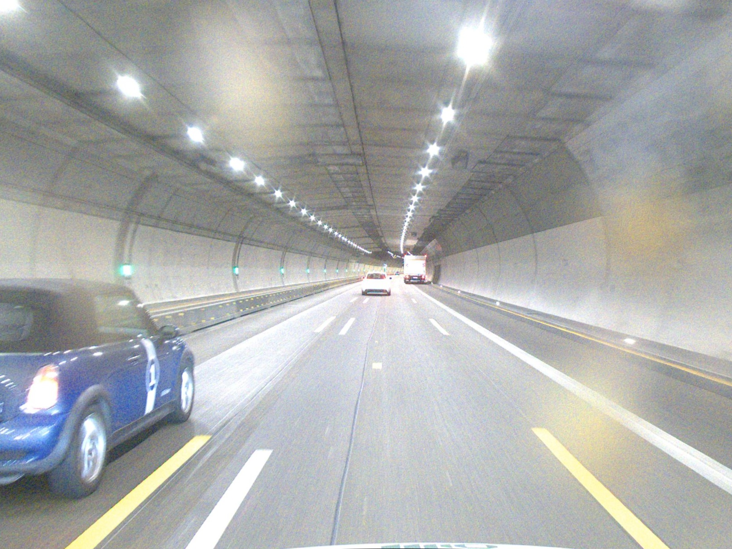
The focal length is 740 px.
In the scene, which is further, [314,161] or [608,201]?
[314,161]

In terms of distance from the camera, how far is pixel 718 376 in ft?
35.5

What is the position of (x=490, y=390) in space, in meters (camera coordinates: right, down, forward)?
(1.63, 1.45, 9.63)

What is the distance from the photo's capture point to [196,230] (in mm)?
36578

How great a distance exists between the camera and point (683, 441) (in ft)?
22.2

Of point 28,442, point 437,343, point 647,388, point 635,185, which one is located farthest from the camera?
point 635,185

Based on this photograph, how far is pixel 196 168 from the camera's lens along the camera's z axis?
25959mm

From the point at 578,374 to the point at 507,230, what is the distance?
83.0 ft

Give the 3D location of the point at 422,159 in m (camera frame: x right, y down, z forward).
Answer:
(1.95, -3.81, 25.60)

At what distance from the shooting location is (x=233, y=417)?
309 inches

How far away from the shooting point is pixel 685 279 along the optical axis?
1503cm

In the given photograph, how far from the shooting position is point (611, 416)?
788 centimetres

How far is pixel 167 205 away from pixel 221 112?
13297 mm

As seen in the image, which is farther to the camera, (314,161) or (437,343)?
(314,161)

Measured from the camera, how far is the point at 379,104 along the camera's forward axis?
1757cm

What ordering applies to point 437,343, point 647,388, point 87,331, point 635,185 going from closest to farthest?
1. point 87,331
2. point 647,388
3. point 437,343
4. point 635,185

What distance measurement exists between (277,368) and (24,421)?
25.5 ft

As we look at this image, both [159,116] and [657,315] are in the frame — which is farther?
[159,116]

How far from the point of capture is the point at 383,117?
18.9 m

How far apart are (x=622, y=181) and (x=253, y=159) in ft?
41.7

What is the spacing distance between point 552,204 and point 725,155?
12.7 meters

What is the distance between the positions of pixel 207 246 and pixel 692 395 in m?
32.9

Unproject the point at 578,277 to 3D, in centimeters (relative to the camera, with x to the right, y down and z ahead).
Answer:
(682, 8, 2344)
